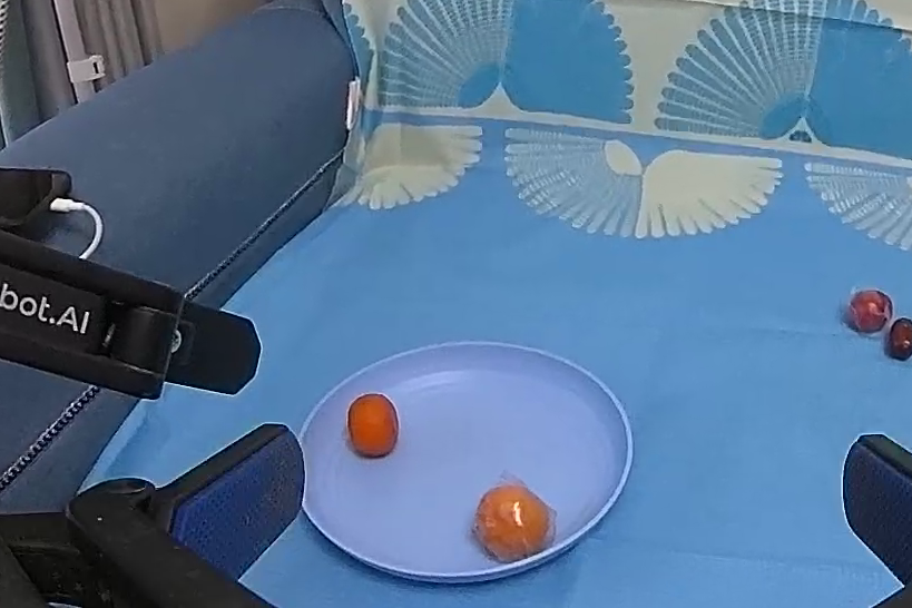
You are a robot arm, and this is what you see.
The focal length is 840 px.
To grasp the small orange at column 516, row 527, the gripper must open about 0.042 m.
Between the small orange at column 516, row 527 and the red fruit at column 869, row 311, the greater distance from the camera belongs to the red fruit.
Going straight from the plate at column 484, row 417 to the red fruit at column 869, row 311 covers 0.286 m.
